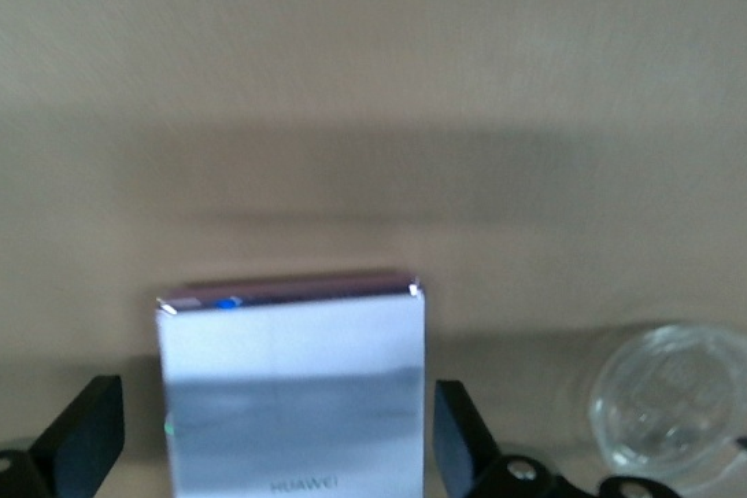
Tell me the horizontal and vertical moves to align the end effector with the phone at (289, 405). Shift it 0.002m to the right and 0.000m down.
